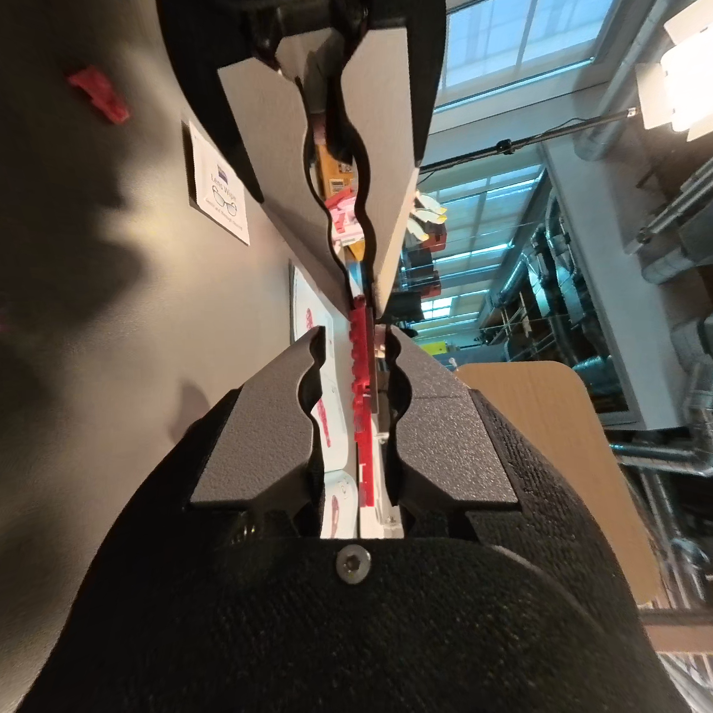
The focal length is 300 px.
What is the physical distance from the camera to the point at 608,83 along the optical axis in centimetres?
288.6

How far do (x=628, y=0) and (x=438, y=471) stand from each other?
164.59 inches

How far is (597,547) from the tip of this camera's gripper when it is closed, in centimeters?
11.8

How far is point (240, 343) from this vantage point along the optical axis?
7.34 inches

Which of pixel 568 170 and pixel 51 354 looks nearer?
pixel 51 354

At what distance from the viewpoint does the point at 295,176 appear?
113 mm

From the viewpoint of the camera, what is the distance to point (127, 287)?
11.7 centimetres

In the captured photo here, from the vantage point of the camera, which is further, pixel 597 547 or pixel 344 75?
pixel 344 75

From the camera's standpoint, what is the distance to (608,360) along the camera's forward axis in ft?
10.856

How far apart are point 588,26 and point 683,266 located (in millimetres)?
2196

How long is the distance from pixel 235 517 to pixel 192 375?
102mm

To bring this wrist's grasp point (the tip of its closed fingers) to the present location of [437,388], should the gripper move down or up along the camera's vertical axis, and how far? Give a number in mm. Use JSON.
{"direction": "down", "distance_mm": 24}

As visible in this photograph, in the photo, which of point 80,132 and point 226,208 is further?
point 226,208

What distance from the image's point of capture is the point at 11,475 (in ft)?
0.253

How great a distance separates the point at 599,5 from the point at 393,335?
4117 mm

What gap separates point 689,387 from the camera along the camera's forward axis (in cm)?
220.8

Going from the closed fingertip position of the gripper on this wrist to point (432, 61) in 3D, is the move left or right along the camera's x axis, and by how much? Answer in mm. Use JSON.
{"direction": "right", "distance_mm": 26}

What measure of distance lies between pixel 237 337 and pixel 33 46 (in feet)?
0.423

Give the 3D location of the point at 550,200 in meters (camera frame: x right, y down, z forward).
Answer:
(2.288, -1.841, 3.527)

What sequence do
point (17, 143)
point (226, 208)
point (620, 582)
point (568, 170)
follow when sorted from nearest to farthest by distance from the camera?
point (620, 582) → point (17, 143) → point (226, 208) → point (568, 170)

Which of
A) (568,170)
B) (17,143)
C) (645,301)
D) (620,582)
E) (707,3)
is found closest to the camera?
(620,582)

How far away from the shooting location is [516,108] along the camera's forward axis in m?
3.057

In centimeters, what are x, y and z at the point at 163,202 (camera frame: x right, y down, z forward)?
(-9.2, -7.3, 14.3)

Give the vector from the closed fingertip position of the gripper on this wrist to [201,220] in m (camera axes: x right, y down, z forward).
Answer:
(-0.087, -0.063, 0.016)

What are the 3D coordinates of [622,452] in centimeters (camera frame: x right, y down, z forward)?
(245.2, 88.0, 275.3)

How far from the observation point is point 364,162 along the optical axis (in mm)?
117

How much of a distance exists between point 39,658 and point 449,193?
490.9 centimetres
